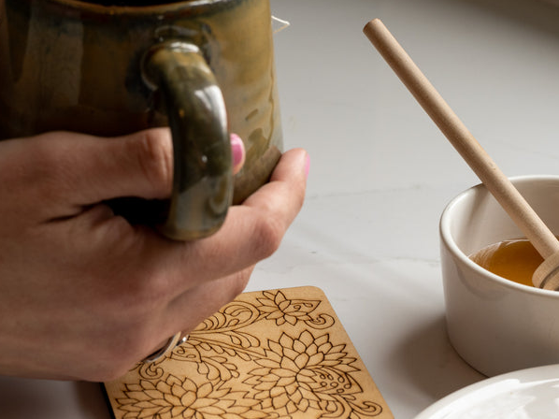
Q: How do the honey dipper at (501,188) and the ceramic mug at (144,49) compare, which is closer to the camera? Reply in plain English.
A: The honey dipper at (501,188) and the ceramic mug at (144,49) differ in depth, and the closer of them is the ceramic mug.
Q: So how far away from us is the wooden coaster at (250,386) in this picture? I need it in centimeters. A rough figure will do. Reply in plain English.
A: Looking through the camera, the wooden coaster at (250,386) is about 60 centimeters away.
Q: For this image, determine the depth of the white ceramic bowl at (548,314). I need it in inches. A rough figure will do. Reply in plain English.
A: Seen from the camera, the white ceramic bowl at (548,314) lies at a depth of 23 inches.
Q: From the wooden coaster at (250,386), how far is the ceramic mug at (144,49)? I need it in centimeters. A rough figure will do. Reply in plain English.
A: The estimated distance from the ceramic mug at (144,49) to the wooden coaster at (250,386) is 16 centimeters.
